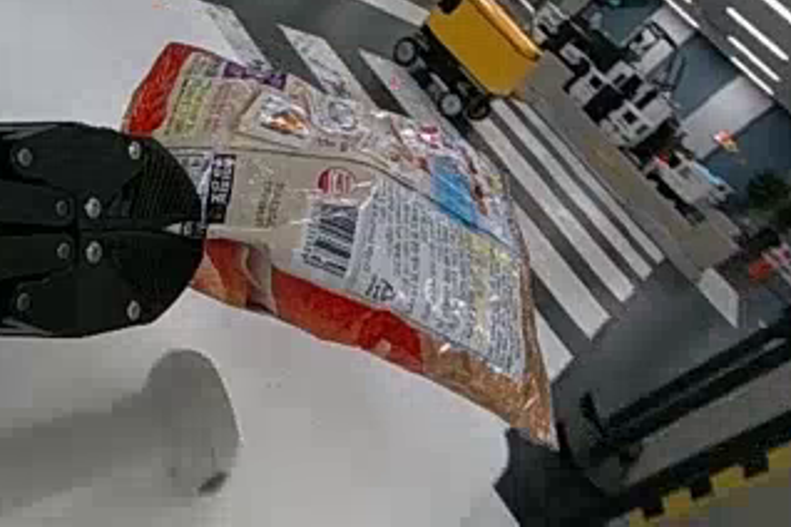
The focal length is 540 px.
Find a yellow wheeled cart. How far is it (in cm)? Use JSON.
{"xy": [471, 48], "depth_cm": 366.4}
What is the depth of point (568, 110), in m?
7.361
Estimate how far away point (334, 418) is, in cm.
39.4
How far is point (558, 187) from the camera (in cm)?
452.4
